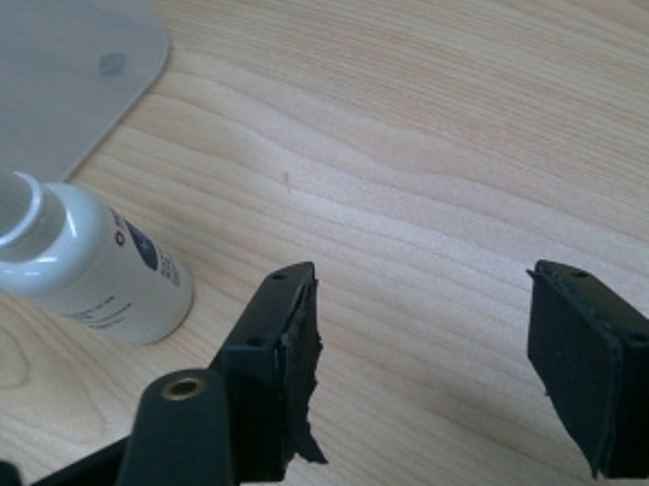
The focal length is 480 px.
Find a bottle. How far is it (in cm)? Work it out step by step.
Position in the image: (69, 258)
Opposite edges: (23, 296), (71, 185)
Apparent size = √((71 - 23)² + (296 - 185)²) = 121 px
Real size ≈ 2.8 cm
Depth = focal length · real size / apparent size = 480 · 2.8 / 121 = 11.1 cm
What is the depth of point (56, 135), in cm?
19.4
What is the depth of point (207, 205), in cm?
17.3
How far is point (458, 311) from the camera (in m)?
0.146
